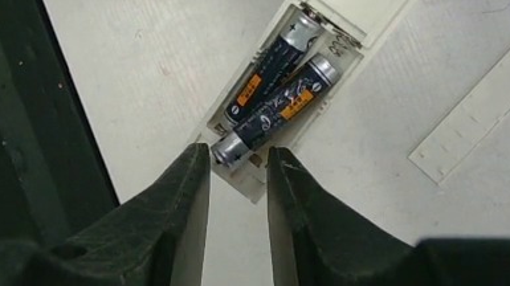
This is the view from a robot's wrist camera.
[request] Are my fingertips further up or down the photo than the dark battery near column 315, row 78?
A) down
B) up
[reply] A
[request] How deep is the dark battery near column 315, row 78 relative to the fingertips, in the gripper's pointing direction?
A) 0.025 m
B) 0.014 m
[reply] B
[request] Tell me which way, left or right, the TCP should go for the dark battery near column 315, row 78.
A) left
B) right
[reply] B
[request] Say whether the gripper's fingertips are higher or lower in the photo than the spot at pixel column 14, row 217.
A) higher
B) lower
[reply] A
